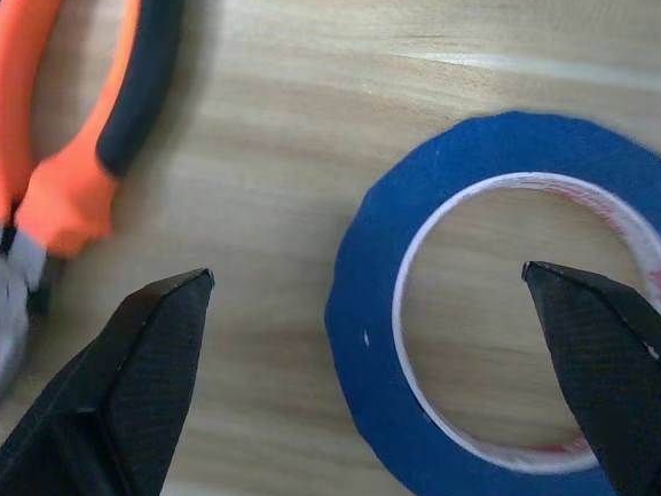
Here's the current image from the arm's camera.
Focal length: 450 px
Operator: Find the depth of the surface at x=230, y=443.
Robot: I'd say 134 millimetres.
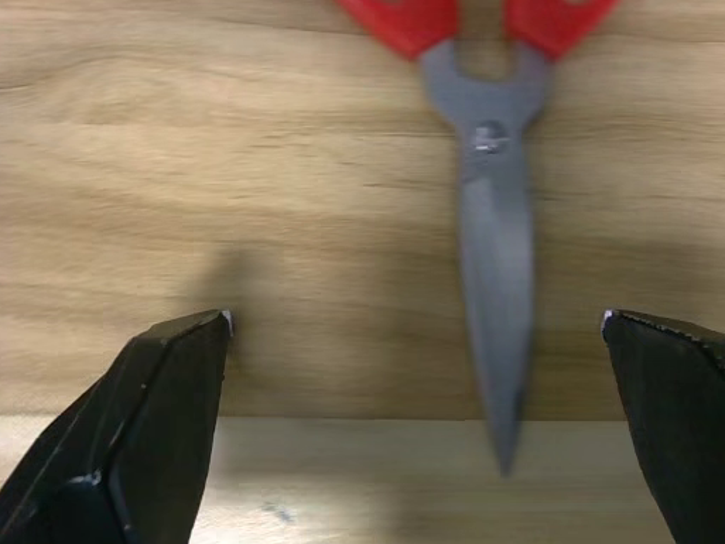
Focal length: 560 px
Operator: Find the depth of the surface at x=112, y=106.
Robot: I'd say 120 millimetres.
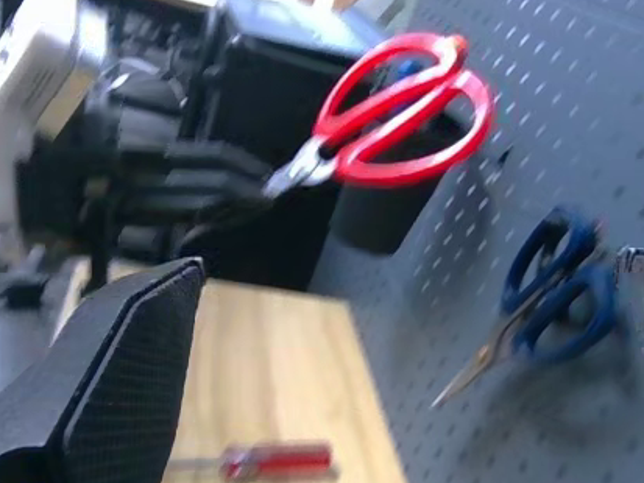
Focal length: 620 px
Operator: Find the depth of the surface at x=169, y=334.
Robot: I'd say 90 millimetres.
